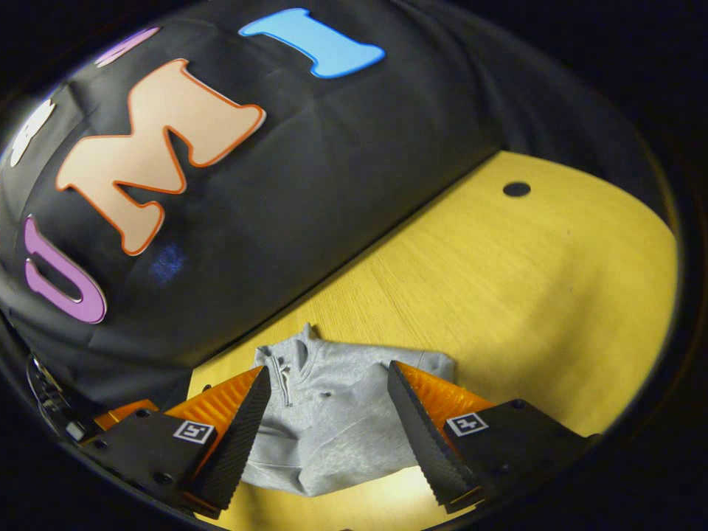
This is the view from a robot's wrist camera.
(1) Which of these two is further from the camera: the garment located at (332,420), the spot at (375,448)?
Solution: The garment located at (332,420).
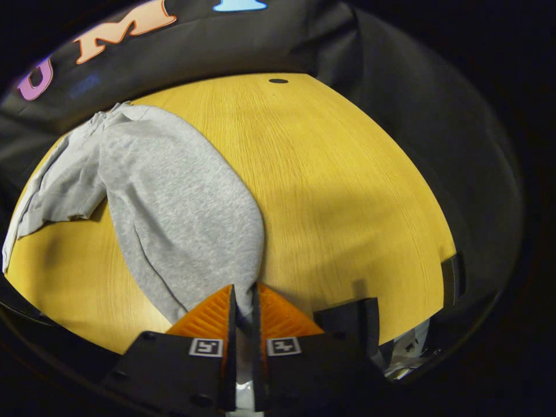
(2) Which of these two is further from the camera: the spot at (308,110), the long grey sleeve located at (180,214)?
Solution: The spot at (308,110).
